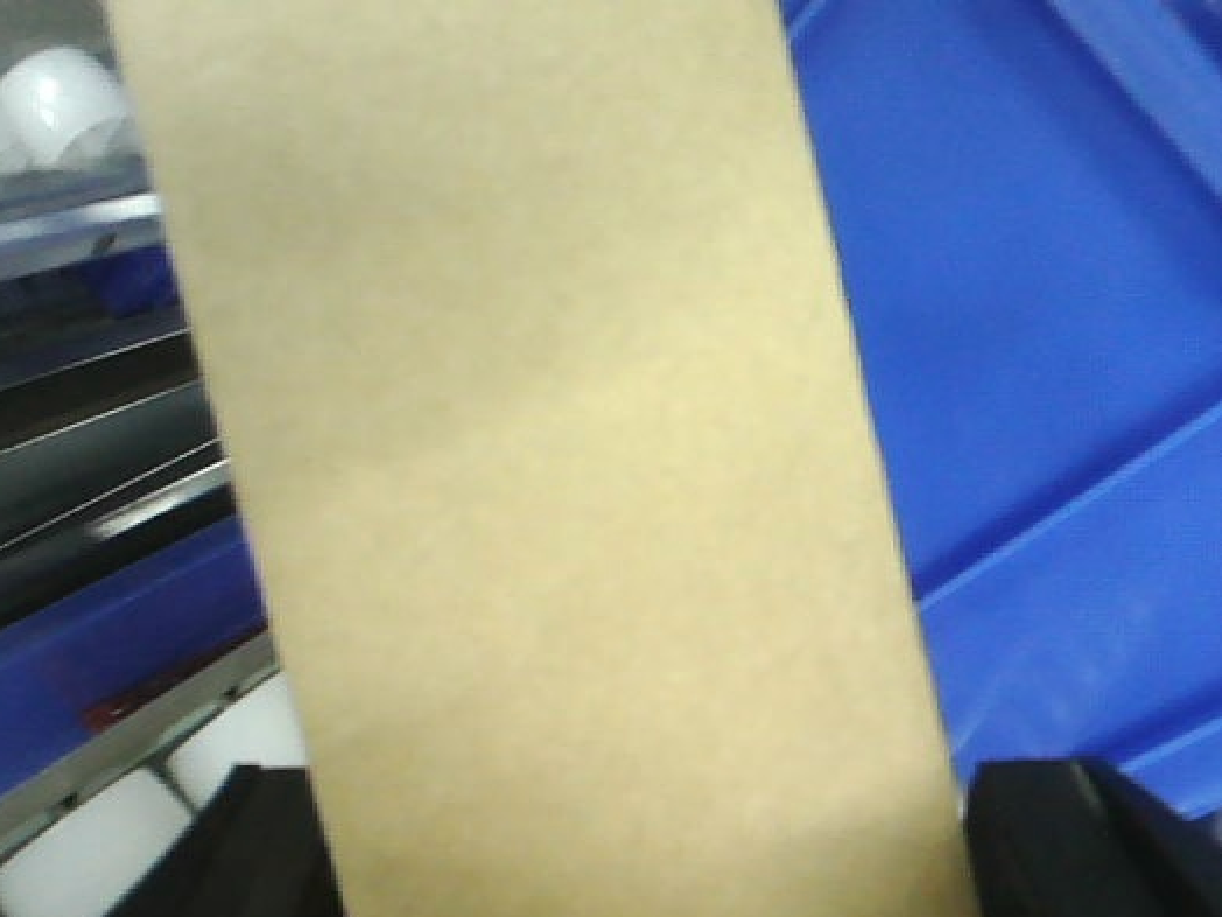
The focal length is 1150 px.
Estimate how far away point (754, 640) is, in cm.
9.4
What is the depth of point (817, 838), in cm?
9.4
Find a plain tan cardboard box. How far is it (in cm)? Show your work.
Pixel: (502, 246)
Endpoints: (273, 627), (882, 485)
Size in the image = √((882 - 273)² + (627 - 485)²) = 625 px
Actual size ≈ 5.0 cm
Depth = focal length × actual size / size in the image = 1150 × 5.0 / 625 = 9.2 cm
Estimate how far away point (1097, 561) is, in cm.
27.8
